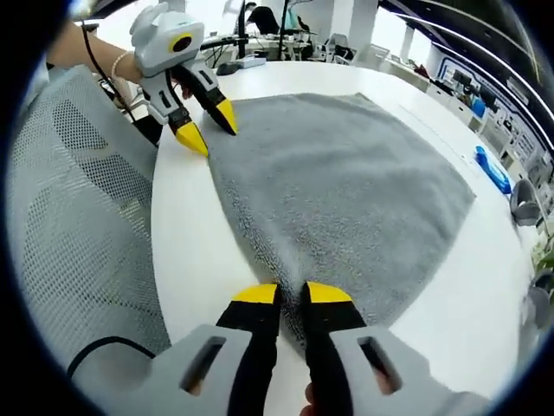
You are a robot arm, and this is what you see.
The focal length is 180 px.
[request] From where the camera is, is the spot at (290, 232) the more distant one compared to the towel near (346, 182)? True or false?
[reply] false
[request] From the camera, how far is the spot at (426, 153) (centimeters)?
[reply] The spot at (426, 153) sits about 24.5 centimeters away.
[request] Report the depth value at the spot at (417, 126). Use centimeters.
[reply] The depth is 32.0 centimeters.
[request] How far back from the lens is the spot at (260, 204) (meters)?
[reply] Somewhere near 0.159 meters.
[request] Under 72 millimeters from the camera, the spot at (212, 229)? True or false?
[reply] false
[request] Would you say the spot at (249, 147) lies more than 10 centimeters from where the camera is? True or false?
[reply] true
